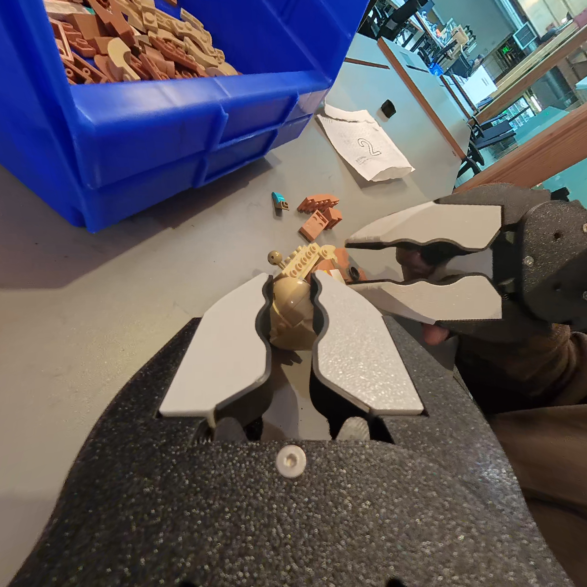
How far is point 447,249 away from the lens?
0.155m

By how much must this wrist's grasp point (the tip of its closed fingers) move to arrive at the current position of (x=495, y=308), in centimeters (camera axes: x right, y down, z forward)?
(12.2, 1.8, 0.4)

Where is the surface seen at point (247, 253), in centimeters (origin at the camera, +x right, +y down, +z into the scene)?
(-3.4, -2.9, 18.3)

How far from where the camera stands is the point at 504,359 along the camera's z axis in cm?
24.8

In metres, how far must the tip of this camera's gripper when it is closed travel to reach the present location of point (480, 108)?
6.284

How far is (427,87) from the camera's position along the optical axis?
4.912 ft

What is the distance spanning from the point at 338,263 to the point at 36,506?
17.3 centimetres

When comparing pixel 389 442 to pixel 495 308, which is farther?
pixel 495 308

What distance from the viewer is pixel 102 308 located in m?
0.120

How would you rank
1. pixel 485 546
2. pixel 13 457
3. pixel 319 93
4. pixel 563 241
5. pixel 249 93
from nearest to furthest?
pixel 485 546 < pixel 13 457 < pixel 249 93 < pixel 563 241 < pixel 319 93

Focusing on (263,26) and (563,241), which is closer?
(563,241)

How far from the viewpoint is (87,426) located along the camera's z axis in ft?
0.334

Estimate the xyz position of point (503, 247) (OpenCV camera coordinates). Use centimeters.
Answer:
(13.3, -2.9, 15.6)

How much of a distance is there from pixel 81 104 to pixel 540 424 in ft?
1.227

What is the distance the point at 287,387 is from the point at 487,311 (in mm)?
131

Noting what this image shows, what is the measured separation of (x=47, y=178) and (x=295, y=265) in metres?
0.114

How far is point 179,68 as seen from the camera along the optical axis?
0.168m

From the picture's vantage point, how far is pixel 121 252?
5.31 inches

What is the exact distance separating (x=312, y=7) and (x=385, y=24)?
4192 millimetres

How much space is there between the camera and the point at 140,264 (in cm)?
13.8

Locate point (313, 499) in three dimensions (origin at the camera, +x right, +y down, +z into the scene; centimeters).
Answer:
(0.4, 3.7, 4.5)

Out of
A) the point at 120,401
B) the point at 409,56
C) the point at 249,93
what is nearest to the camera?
the point at 120,401

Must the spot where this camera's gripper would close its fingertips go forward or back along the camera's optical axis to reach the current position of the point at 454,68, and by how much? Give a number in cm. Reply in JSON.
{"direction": "forward", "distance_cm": 423.7}

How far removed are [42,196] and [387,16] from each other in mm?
4650

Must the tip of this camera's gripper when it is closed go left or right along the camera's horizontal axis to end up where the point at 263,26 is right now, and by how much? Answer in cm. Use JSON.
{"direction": "left", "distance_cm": 2.2}

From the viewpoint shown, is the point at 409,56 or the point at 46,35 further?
the point at 409,56

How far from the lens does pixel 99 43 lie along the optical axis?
13.3 centimetres
